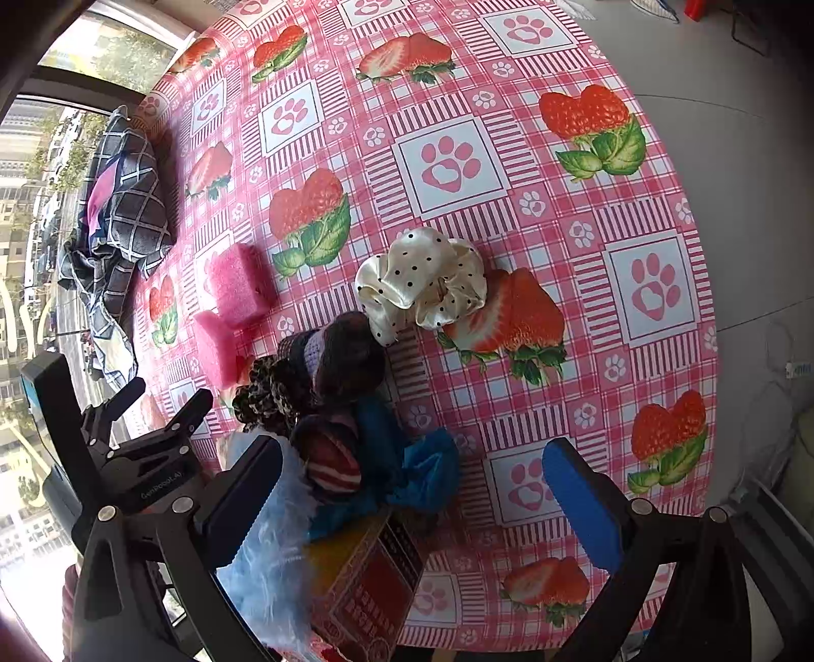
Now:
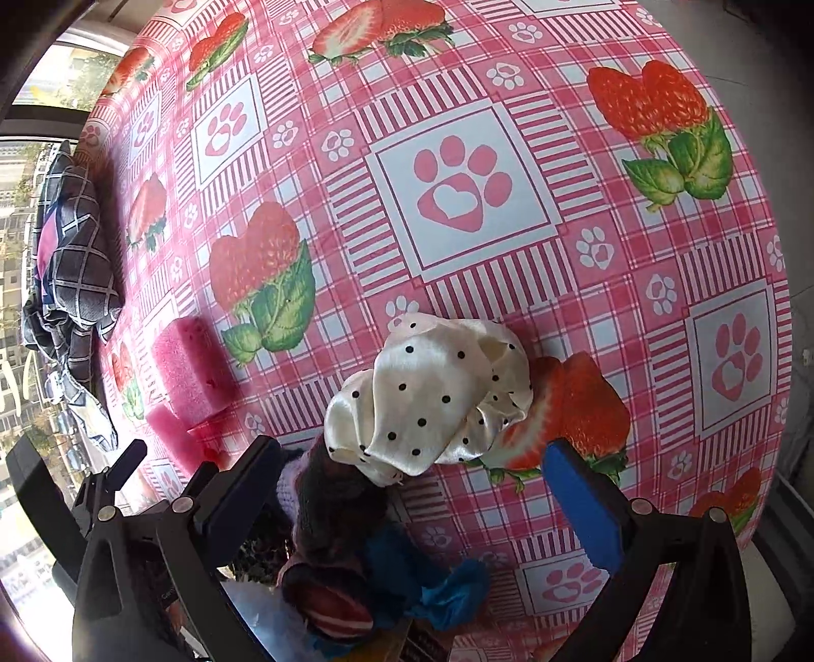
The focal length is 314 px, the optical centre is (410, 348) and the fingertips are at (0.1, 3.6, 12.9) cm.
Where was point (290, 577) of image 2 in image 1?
[302, 423]
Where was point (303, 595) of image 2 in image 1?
[309, 443]
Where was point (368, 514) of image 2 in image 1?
[368, 375]
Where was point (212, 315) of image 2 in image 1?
[266, 243]
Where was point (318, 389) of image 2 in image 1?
[343, 292]
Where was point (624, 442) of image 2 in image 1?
[561, 337]
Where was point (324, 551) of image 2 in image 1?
[334, 389]
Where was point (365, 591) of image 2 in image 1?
[358, 449]
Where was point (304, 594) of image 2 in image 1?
[310, 442]
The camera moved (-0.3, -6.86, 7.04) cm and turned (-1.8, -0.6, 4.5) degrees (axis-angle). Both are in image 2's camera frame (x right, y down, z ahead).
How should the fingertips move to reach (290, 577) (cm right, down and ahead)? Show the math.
In image 1: (302, 423)
Lens distortion: too large to triangulate
Estimated depth ≈ 11.9 cm
Right of the camera ≈ -6.1 cm
Down from the camera ≈ 11.6 cm
Offset = (right, down, depth) - fingertips = (-6.1, 11.6, 11.9) - (0.1, 3.6, 12.9) = (-6.2, 8.0, -1.0) cm
If I closed now, would that point be between the fingertips? no
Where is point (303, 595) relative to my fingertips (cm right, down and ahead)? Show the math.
In image 1: (309, 443)
Lens distortion: too large to triangulate
Estimated depth ≈ 11.7 cm
Right of the camera ≈ -5.5 cm
Down from the camera ≈ 12.7 cm
Offset = (right, down, depth) - fingertips = (-5.5, 12.7, 11.7) - (0.1, 3.6, 12.9) = (-5.6, 9.1, -1.2) cm
If I closed now, would that point be between the fingertips? no
